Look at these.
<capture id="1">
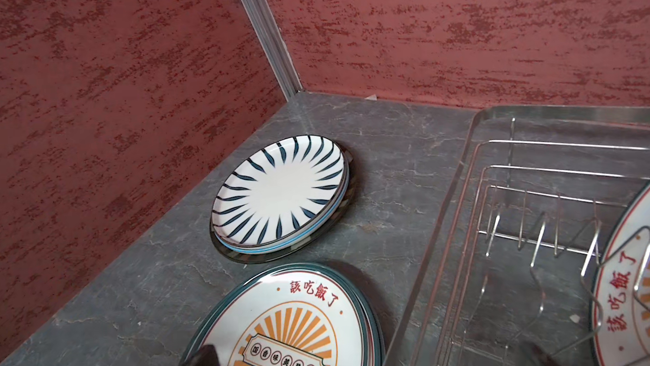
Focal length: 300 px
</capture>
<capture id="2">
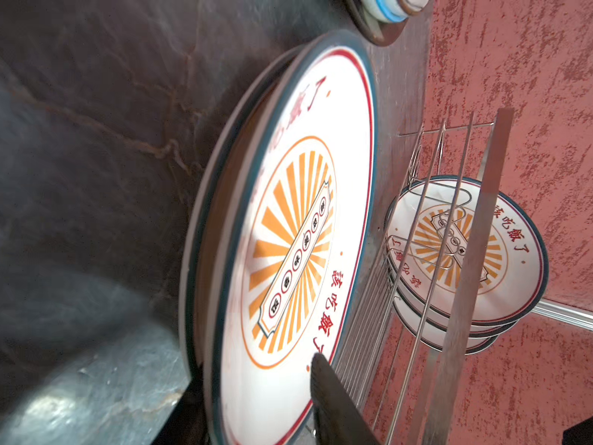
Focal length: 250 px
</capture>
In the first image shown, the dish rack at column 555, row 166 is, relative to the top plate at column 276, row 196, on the right.
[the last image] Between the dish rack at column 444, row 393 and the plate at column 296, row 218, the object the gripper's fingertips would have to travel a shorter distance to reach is the plate.
